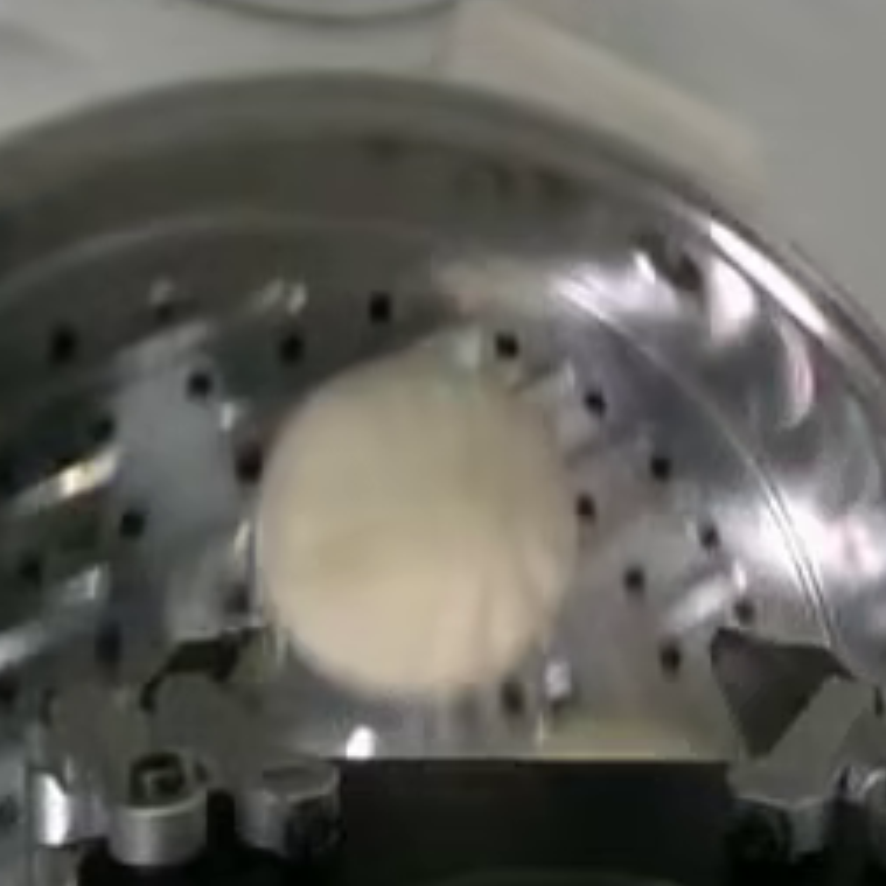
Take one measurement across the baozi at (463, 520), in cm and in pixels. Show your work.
True size ≈ 7.4 cm
Opposite edges: (257, 520), (576, 520)
Size in pixels = 576 - 257 = 319 px
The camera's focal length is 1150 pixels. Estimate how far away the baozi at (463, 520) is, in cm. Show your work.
Depth = focal length · true size / size in pixels = 1150 · 7.4 / 319 = 26.7 cm
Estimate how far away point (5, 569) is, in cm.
25.9
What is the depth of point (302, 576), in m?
0.258
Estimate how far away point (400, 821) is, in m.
0.150
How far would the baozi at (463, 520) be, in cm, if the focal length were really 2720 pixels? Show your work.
Depth = focal length · true size / size in pixels = 2720 · 7.4 / 319 = 63.1 cm
